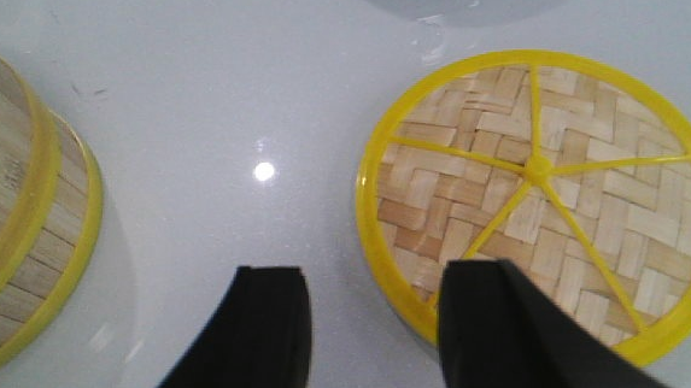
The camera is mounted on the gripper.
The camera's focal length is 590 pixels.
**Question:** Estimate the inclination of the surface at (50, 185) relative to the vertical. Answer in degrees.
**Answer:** 5

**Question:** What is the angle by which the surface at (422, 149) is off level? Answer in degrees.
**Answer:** 16

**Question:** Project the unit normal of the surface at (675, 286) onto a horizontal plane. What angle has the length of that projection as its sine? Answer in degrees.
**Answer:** 15

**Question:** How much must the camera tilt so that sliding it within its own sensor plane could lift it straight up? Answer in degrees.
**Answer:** 63

